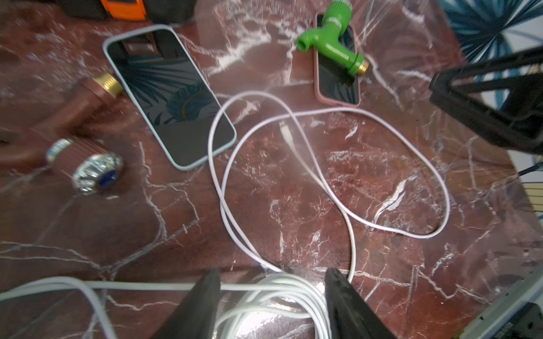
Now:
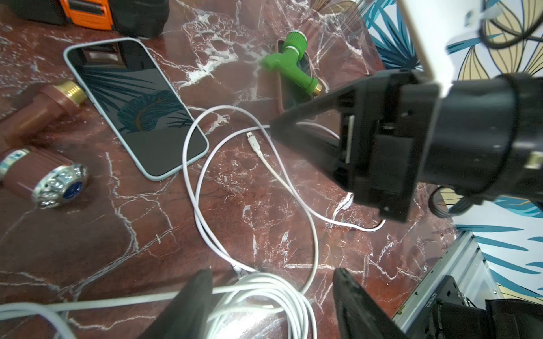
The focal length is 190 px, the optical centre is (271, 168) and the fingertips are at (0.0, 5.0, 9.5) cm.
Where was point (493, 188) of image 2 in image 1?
out of view
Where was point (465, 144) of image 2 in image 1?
out of view
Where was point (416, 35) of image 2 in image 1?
out of view
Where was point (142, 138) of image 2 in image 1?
[171, 127]
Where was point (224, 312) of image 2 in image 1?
[245, 310]
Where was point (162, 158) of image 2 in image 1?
[189, 148]
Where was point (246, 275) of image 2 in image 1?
[271, 274]
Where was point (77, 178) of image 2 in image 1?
[111, 166]
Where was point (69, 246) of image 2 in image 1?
[108, 229]
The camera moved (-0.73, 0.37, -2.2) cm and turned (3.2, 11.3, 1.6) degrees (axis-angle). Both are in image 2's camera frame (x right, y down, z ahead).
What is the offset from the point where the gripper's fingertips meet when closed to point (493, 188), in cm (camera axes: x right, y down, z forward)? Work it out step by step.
Match in image 1: out of view, so can't triangulate
Depth by eye ≈ 9.5 cm
Right of the camera = (x - centre x) · depth / focal length = (493 - 271) · 9.5 / 190 = 11.1 cm
Down from the camera = (y - centre y) · depth / focal length = (188 - 168) · 9.5 / 190 = 1.0 cm
Offset = (right, down, depth) - fingertips = (11.1, 1.0, 9.5) - (0.0, 5.0, 9.5) = (11.1, -4.0, 0.0) cm
If I closed now, would that point be between the fingertips? no
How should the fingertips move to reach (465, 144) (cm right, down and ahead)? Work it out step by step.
Match in image 1: out of view, so can't triangulate
Depth by eye ≈ 9.2 cm
Right of the camera = (x - centre x) · depth / focal length = (465 - 271) · 9.2 / 190 = 9.4 cm
Down from the camera = (y - centre y) · depth / focal length = (144 - 168) · 9.2 / 190 = -1.2 cm
Offset = (right, down, depth) - fingertips = (9.4, -1.2, 9.2) - (0.0, 5.0, 9.5) = (9.4, -6.2, -0.3) cm
If I closed now, would that point be between the fingertips? no
